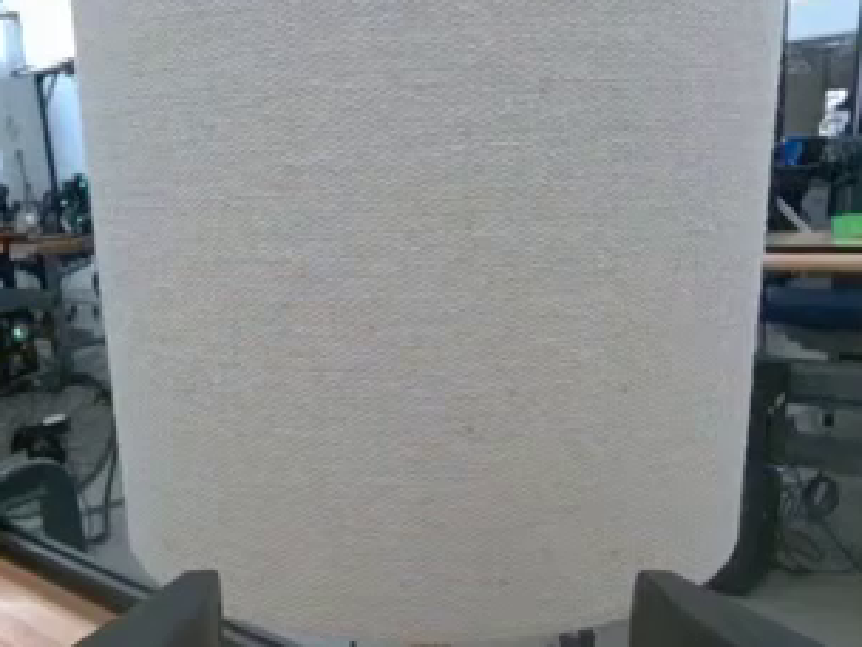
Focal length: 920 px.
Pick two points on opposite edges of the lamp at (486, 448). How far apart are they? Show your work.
Real size ~ 13.4 cm
Opposite edges: (123, 448), (741, 448)
Size in pixels = 741 - 123 = 618 px
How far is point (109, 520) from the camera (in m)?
2.468
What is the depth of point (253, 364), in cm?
18.9
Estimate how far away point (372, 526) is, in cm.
19.2
